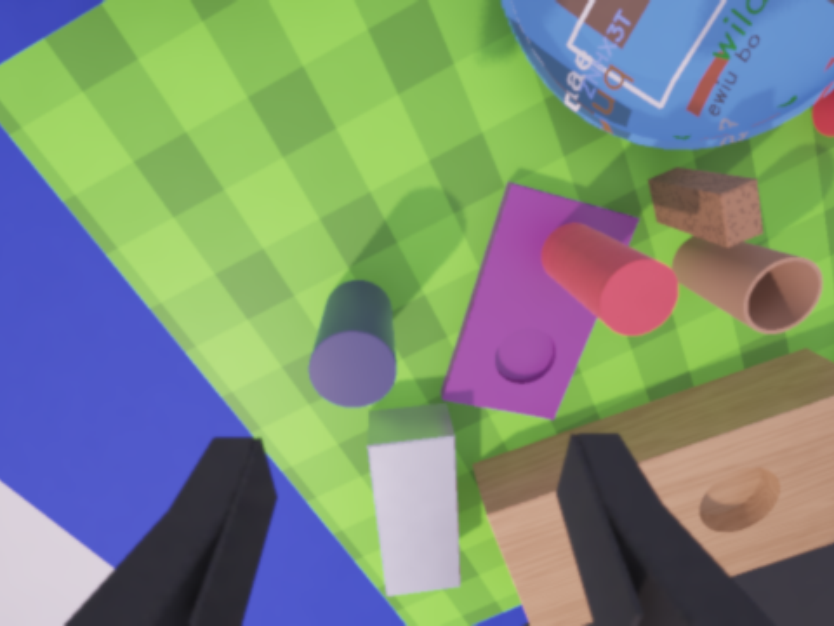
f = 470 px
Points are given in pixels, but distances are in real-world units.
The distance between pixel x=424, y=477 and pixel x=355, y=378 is 8.7 cm.
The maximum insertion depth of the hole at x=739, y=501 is 1.3 cm.
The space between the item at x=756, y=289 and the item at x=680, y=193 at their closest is 1.3 cm.
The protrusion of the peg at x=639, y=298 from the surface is 6.3 cm.
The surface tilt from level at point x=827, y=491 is 0 deg.
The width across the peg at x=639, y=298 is 2.9 cm.
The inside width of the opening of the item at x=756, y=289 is 3.0 cm.
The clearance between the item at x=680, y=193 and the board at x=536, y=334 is 1.1 cm.
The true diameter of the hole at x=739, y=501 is 4.5 cm.
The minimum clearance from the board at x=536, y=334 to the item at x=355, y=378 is 3.6 cm.
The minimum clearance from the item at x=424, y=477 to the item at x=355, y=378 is 4.2 cm.
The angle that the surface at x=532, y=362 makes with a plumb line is 89 deg.
